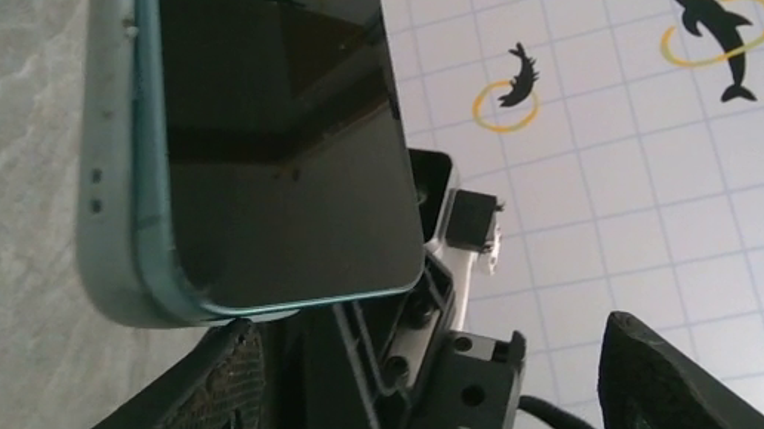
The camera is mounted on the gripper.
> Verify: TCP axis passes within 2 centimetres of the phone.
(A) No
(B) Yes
(A) No
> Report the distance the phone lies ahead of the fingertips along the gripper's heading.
1.6 centimetres
